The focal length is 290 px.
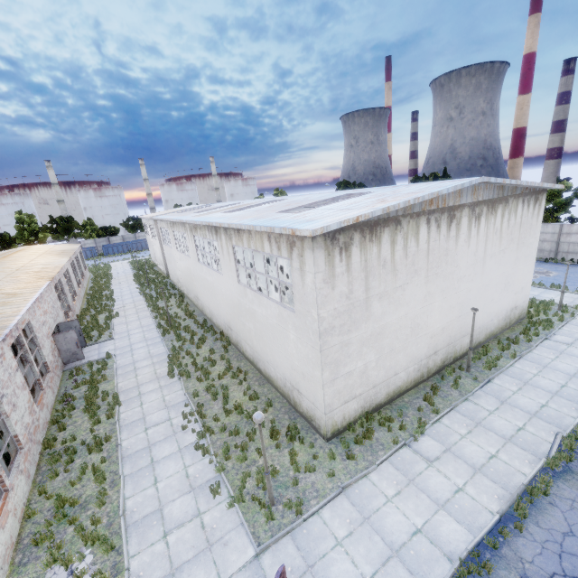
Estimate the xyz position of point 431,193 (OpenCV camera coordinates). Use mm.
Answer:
(4987, -3341, 10133)

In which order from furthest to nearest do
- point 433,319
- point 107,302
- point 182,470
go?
1. point 107,302
2. point 433,319
3. point 182,470

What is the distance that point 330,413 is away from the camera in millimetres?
10773

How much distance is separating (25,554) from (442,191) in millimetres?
17417

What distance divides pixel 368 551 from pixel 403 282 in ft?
27.7

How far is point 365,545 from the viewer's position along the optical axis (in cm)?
771

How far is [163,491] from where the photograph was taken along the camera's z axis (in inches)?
385

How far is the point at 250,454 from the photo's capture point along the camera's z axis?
10844 millimetres

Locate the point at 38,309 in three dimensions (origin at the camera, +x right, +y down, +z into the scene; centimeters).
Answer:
(-1458, 118, 1681)

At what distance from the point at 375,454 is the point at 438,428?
2.85m

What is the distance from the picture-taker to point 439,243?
1204cm

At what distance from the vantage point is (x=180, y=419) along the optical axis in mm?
13008

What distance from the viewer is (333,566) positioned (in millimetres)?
7371

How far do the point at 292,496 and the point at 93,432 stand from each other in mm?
9404

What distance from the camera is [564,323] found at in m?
17.4

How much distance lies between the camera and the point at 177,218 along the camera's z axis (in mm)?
24234

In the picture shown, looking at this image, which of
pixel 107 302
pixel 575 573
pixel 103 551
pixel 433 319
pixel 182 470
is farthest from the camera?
pixel 107 302

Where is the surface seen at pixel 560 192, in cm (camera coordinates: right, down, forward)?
(2731, -968, 2908)

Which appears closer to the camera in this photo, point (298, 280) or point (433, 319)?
point (298, 280)

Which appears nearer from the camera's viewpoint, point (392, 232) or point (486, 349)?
point (392, 232)

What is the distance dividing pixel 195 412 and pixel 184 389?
2.08 m

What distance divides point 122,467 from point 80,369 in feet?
32.3

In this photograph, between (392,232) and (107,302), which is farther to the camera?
(107,302)
